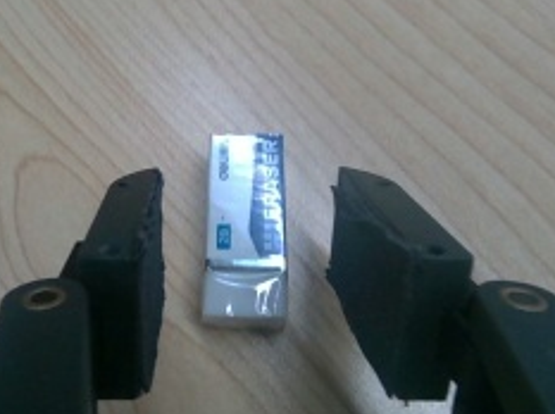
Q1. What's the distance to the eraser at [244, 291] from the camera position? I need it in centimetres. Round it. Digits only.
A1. 11

